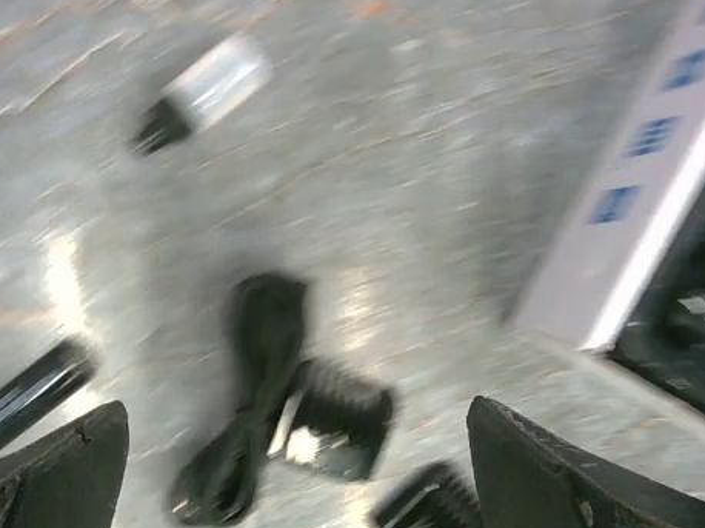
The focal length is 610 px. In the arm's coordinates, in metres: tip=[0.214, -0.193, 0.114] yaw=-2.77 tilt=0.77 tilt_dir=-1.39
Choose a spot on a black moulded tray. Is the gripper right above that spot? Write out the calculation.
Black moulded tray: pixel (704, 336)
Going straight down, the gripper lands at: (259, 362)
Gap right in the image: about 0.164 m
Gap up in the image: about 0.010 m
Image right, in the arm's axes = (cos(yaw), sin(yaw)) = (cos(-2.77), sin(-2.77)) = (-0.932, -0.363)
Image up, in the arm's axes = (-sin(yaw), cos(yaw)) = (0.363, -0.932)
Move = gap right * image right + gap up * image up = 0.164 * (-0.932, -0.363) + 0.010 * (0.363, -0.932) = (-0.149, -0.069) m
Target = tip + move = (0.214, -0.193) + (-0.149, -0.069) = (0.065, -0.262) m
Length of the move = sqrt((-0.149)^2 + (-0.069)^2) = 0.164 m
Lined up (within 0.02 m)? 0.164 >= 0.02, so no
